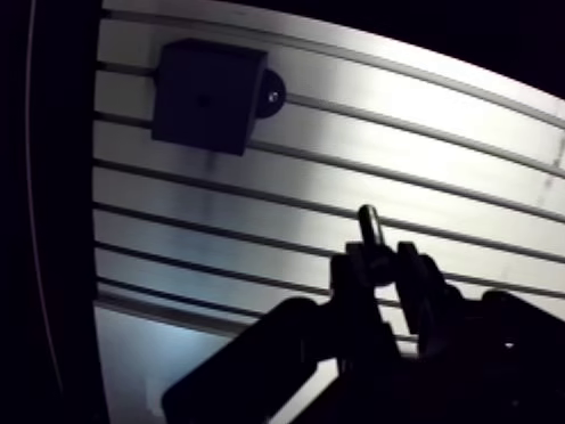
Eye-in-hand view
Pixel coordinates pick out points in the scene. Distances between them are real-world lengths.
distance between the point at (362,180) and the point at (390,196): 1.3 in
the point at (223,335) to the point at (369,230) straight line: 13.9 in
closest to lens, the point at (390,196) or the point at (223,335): the point at (390,196)
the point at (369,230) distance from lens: 7.5 in
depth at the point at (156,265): 18.6 in
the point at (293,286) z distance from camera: 18.8 in
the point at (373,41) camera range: 13.9 in
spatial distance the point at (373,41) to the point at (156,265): 12.7 in
